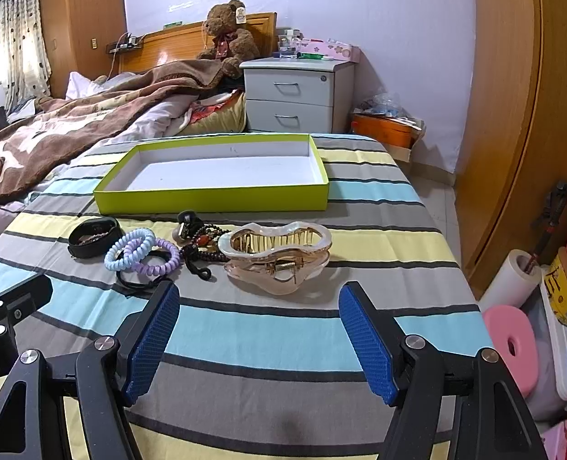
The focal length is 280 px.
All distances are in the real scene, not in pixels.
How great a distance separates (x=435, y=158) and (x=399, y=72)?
49.6 centimetres

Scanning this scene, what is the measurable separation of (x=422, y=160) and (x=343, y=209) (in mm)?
1322

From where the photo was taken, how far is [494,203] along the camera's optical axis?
2.048 ft

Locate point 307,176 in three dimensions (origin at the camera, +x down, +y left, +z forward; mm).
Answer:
(-71, -32, 366)

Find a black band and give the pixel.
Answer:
[95, 237]

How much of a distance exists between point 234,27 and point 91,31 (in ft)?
4.667

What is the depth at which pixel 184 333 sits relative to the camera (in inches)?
7.32

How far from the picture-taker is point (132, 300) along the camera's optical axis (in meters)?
0.205

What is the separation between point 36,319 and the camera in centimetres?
17.0

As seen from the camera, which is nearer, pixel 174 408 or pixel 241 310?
pixel 174 408

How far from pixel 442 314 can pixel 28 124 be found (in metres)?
2.140

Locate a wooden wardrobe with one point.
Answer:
(533, 92)

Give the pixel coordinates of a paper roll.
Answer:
[510,278]

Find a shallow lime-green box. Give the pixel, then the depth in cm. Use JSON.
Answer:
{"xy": [214, 201], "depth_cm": 29.1}

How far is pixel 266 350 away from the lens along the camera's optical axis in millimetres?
179

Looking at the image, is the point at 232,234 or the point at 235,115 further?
the point at 235,115

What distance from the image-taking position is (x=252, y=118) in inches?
45.65

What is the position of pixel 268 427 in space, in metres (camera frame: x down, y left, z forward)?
(0.117, 0.006, 0.136)

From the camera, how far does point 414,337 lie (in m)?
0.079

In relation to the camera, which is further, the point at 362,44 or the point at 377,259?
the point at 362,44

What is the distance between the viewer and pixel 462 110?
3.695 ft
